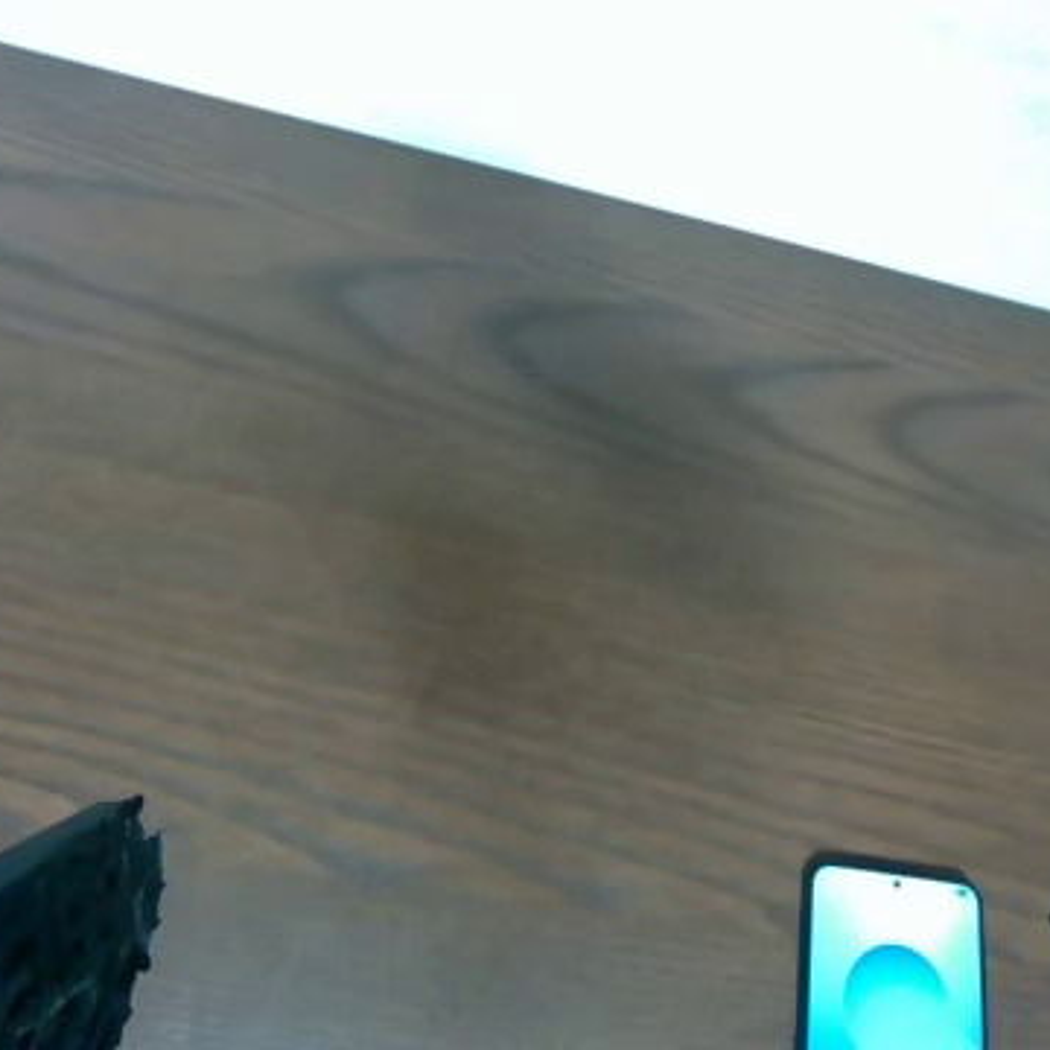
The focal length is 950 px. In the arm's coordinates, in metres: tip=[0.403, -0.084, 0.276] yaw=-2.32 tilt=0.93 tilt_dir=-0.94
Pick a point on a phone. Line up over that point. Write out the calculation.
Phone: at (893, 963)
Going straight down, the gripper lands at: (425, 947)
Offset right in the picture: about 0.181 m
Offset up in the picture: about -0.004 m
Picture right, in the arm's axes = (cos(yaw), sin(yaw)) = (cos(-2.32), sin(-2.32)) = (-0.681, -0.732)
Picture up, in the arm's axes = (-sin(yaw), cos(yaw)) = (0.732, -0.681)
Move = offset right * picture right + offset up * picture up = 0.181 * (-0.681, -0.732) + (-0.004) * (0.732, -0.681) = (-0.126, -0.130) m
Target = tip + move = (0.403, -0.084) + (-0.126, -0.130) = (0.277, -0.214) m
Distance to move = sqrt((-0.126)^2 + (-0.130)^2) = 0.181 m
Already lined up (within 0.02 m)? 0.181 >= 0.02, so no
